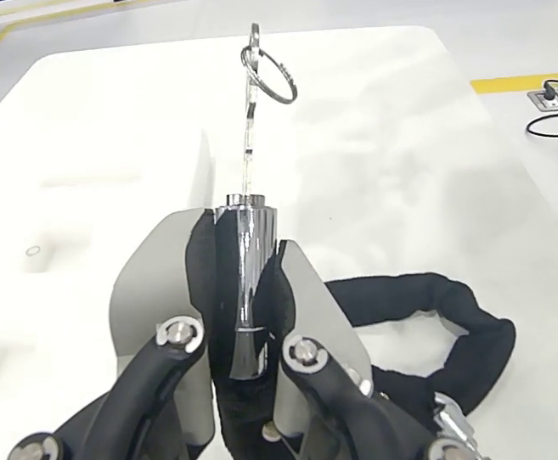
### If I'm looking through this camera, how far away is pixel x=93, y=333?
It's roughly 9.1 inches from the lens.

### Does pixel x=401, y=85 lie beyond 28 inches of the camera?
No.

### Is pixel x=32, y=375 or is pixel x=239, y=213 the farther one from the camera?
Probably pixel x=32, y=375.

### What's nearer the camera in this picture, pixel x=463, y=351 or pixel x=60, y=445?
Closer: pixel x=60, y=445

